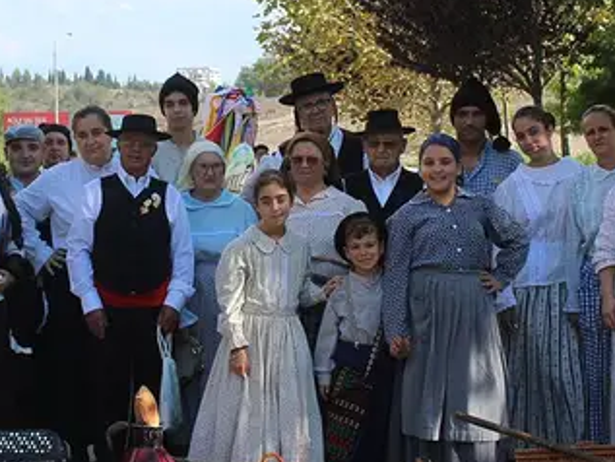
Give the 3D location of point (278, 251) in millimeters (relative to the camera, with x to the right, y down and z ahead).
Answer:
(-158, 110, 10454)

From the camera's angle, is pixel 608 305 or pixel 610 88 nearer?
pixel 608 305

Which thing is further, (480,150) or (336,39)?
(336,39)

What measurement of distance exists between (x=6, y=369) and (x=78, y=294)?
599mm

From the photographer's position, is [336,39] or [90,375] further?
[336,39]

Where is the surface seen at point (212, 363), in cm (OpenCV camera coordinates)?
(-54, 75, 1097)

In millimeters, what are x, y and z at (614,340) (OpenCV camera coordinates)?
(1627, 583, 10432)

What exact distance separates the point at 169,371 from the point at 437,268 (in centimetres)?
166

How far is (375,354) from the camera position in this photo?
10655 millimetres

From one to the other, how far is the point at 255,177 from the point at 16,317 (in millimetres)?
1600

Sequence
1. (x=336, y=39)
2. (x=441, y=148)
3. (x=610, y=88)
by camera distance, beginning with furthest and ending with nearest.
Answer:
(x=610, y=88), (x=336, y=39), (x=441, y=148)

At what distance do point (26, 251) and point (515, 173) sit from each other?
2826 mm

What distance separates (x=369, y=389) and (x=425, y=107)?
29444mm

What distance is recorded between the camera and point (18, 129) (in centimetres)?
1271

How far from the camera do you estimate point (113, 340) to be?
10971mm

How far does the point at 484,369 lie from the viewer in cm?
1031

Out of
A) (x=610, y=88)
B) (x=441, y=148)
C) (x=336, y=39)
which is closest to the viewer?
(x=441, y=148)

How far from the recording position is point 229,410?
1047cm

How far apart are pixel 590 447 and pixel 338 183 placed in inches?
102

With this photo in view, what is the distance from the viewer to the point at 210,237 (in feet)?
37.4

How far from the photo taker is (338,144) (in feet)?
40.3

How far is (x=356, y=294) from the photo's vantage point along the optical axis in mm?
10643

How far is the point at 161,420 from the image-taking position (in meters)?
10.6
